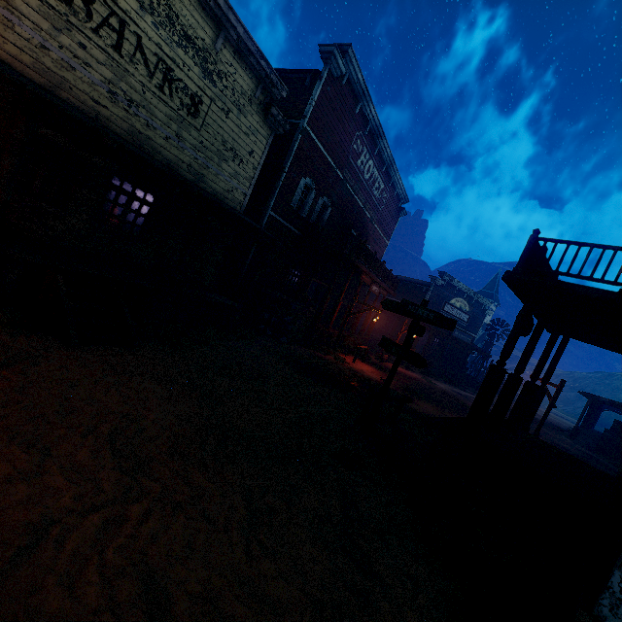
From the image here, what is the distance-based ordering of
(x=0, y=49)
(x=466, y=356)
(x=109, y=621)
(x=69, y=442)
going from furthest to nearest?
(x=466, y=356) > (x=0, y=49) > (x=69, y=442) > (x=109, y=621)

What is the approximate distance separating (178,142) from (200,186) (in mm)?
1444

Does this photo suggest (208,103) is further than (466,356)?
No

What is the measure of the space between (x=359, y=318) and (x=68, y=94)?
16.8m

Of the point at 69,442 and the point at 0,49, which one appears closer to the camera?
the point at 69,442

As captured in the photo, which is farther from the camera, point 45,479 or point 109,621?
point 45,479

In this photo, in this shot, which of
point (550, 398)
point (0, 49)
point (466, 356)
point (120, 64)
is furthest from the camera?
point (466, 356)

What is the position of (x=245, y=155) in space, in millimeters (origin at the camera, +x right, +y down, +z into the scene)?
(-2398, -5701, 11367)

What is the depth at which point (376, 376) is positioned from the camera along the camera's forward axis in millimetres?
14953

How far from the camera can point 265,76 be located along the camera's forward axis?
1057cm

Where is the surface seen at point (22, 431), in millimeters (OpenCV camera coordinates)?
(-3040, 1266, 3281)

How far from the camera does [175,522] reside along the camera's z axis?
9.83 feet

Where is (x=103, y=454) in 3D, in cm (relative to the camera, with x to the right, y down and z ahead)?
(-231, 159, 346)

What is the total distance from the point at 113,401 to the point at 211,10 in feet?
34.0

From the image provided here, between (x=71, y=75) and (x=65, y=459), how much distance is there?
26.6ft

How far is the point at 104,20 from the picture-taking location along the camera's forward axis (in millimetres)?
6930

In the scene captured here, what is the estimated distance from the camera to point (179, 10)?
7.99 m

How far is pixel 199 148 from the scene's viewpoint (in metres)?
9.85

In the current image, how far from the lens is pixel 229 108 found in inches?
400

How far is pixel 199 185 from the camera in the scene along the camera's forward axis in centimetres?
1034

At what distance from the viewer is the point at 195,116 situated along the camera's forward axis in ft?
30.8

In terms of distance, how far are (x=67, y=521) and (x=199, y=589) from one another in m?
1.24

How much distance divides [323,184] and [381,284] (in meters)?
7.19
